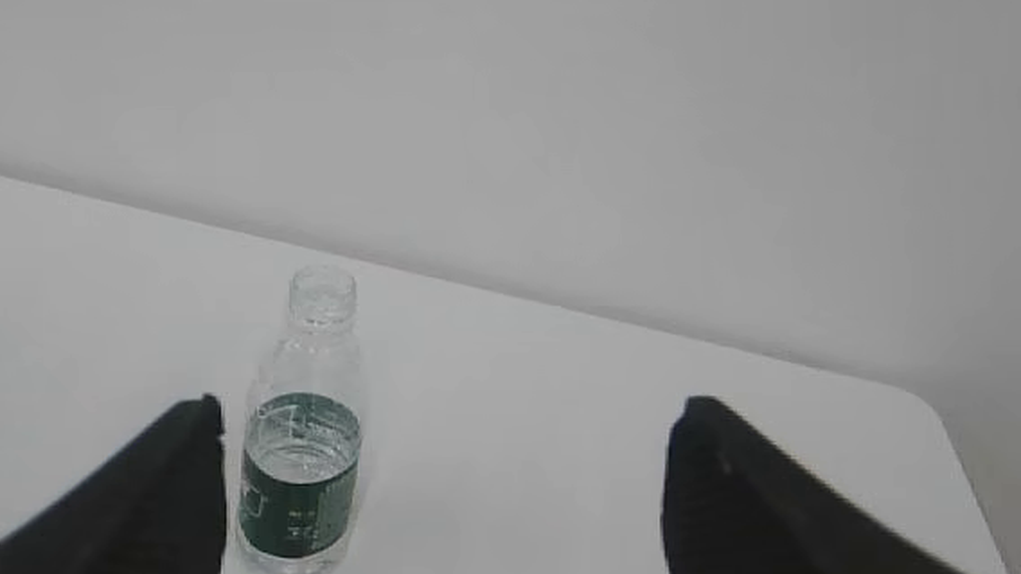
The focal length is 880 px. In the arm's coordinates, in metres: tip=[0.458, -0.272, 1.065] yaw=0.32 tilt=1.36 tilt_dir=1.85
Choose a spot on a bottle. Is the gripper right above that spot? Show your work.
Bottle: pixel (302, 430)
Spot straight below the gripper: below the image
Error right in the image ≈ -0.022 m
Error up in the image ≈ 0.196 m
Image right, in the arm's axes = (cos(yaw), sin(yaw)) = (cos(0.32), sin(0.32)) = (0.949, 0.315)
Image up, in the arm's axes = (-sin(yaw), cos(yaw)) = (-0.315, 0.949)
Move = error right × image right + error up × image up = -0.022 × (0.949, 0.315) + 0.196 × (-0.315, 0.949) = (-0.083, 0.179) m
Goal = tip + move = (0.458, -0.272) + (-0.083, 0.179) = (0.375, -0.093) m
Length of the move = √((-0.083)² + 0.179²) = 0.197 m
Lined up (within 0.02 m)? 0.197 ≥ 0.02, so no
